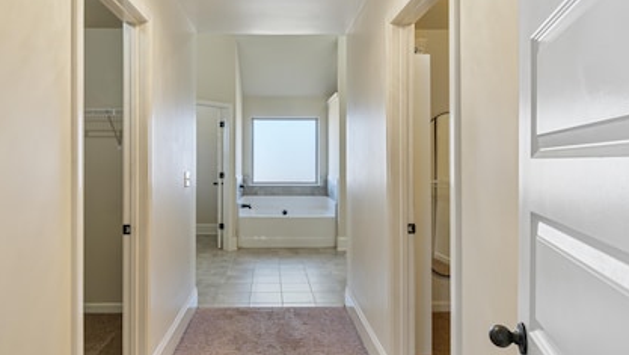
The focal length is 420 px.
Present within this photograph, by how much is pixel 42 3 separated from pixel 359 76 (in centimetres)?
226

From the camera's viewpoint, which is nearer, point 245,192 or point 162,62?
point 162,62

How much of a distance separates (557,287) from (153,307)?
80.3 inches

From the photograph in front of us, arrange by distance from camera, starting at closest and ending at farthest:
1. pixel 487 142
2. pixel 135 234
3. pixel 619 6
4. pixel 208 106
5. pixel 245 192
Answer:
pixel 619 6
pixel 487 142
pixel 135 234
pixel 208 106
pixel 245 192

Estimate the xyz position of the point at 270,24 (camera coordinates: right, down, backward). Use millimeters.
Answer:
(-362, -1240, -3370)

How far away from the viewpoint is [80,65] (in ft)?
4.48

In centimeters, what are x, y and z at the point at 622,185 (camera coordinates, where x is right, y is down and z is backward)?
(37, 1, -55)

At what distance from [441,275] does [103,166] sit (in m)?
2.95

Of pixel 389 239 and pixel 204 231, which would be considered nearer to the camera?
pixel 389 239

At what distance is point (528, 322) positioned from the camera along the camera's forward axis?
0.90m

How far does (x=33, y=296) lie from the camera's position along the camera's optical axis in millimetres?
1121

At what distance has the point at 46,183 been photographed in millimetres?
1176

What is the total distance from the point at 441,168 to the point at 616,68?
130 inches

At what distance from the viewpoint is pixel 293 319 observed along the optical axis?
3.37 m

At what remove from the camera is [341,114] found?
5.49m

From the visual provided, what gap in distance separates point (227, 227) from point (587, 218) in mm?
5431

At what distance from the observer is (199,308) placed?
355cm

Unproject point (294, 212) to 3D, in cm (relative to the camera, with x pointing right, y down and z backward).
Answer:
(-33, 53, -669)

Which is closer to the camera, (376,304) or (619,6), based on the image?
(619,6)

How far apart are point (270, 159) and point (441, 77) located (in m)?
4.00

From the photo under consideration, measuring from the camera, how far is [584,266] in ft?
2.17

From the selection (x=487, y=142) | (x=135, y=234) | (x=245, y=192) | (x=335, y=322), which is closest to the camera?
(x=487, y=142)

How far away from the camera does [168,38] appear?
2539mm
